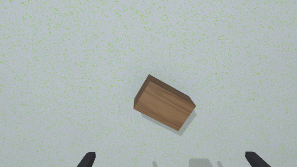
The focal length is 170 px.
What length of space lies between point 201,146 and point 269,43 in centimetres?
18.8

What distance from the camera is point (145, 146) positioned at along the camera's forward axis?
0.282 meters

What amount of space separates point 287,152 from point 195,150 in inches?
6.53

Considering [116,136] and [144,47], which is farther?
[116,136]

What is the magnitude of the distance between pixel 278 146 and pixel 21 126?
425 mm

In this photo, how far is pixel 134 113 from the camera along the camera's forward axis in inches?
10.38

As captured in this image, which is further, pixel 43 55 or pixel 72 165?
pixel 72 165

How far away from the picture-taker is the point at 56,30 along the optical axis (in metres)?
0.223

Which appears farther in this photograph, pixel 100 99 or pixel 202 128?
pixel 202 128

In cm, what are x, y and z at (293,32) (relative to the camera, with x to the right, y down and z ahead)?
(20.1, -7.0, 23.6)

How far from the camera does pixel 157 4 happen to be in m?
0.219

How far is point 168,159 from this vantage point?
0.957 feet

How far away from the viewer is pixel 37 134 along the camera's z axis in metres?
0.267

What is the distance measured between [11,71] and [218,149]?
342 mm

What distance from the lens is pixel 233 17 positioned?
0.227m

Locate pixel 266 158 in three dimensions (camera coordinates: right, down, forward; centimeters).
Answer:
(20.9, 13.2, 29.9)

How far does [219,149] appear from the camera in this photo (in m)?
0.290
